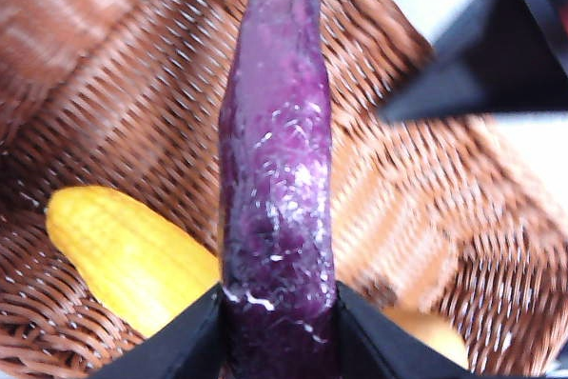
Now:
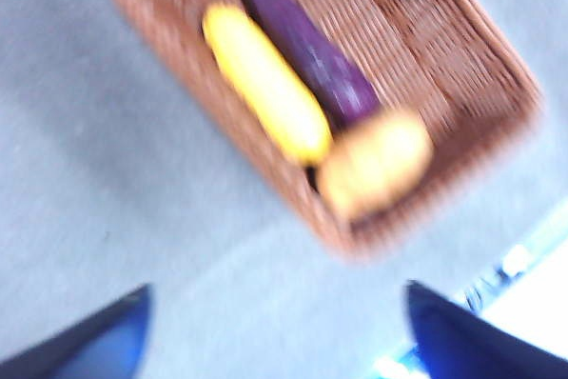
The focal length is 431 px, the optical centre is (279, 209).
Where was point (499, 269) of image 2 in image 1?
hidden
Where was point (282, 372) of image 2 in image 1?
out of view
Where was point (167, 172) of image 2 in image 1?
hidden
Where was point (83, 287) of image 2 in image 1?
out of view
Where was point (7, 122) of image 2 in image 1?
out of view
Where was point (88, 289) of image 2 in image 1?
out of view
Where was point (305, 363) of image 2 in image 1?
out of view
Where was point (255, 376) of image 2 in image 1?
out of view
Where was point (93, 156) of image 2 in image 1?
out of view
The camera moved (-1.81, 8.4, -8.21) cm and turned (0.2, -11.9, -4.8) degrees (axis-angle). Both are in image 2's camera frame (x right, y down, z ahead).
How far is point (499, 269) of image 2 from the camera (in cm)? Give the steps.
Same point in image 1: hidden, so can't triangulate
Depth ≈ 46.2 cm
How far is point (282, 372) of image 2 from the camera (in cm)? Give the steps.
Same point in image 1: out of view, so can't triangulate
Depth ≈ 40.4 cm
